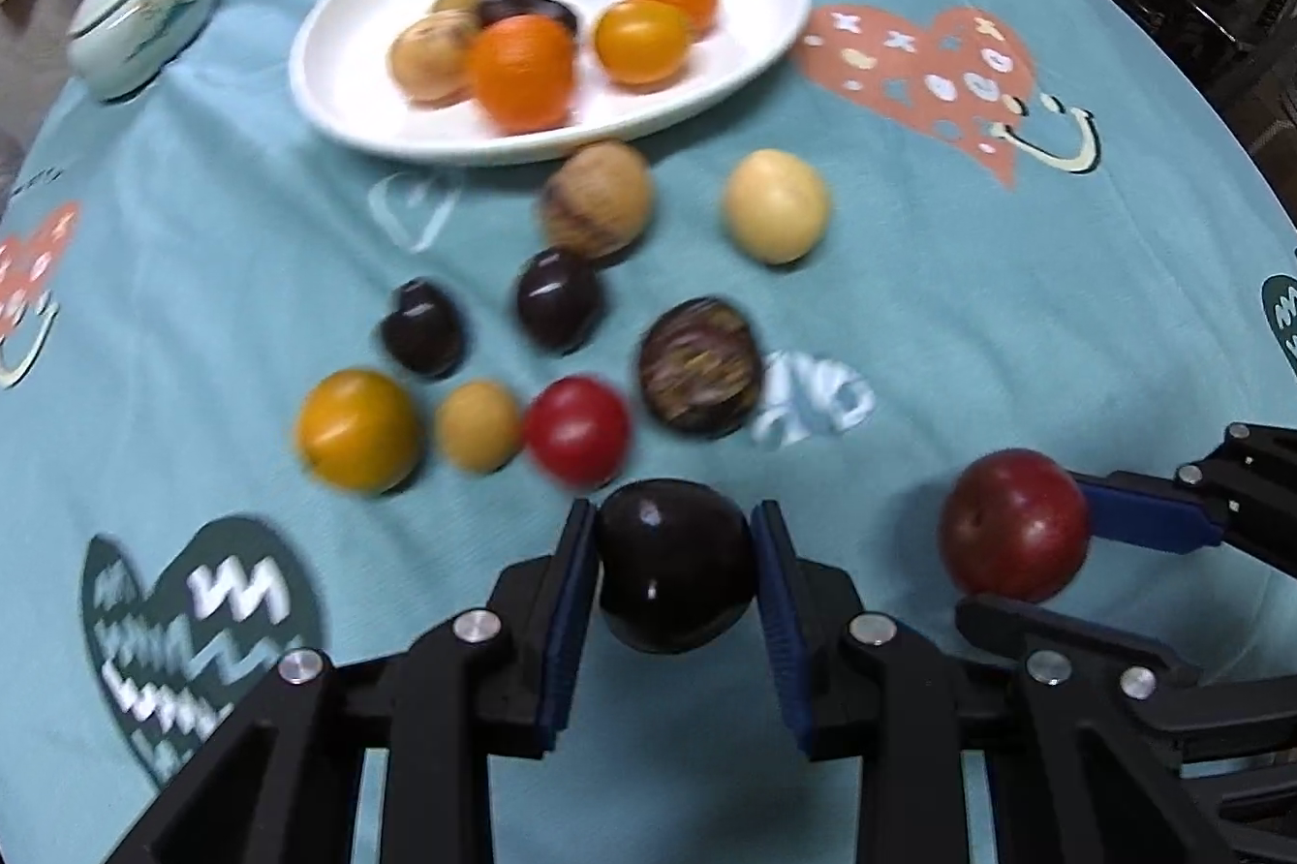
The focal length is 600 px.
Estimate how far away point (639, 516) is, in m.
0.11
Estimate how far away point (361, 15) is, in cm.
25.3
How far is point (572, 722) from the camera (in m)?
0.14
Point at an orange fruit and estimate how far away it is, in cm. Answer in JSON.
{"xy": [524, 57], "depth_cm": 19.1}
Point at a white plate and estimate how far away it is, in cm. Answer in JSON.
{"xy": [341, 83], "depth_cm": 23.0}
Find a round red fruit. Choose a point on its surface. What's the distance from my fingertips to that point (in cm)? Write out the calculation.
Where the fingertips would meet: at (671, 519), depth ≈ 13.1 cm
Round red fruit: at (577, 419), depth ≈ 16.0 cm
Forward = object depth - fingertip depth = 16.0 - 13.1 = 2.9 cm
Right of the fingertips ≈ -2.5 cm
Down from the fingertips ≈ -2.0 cm
Distance = sqrt(forward^2 + right^2 + down^2) = sqrt(2.9^2 + (-2.5)^2 + (-2.0)^2) = 4.3 cm
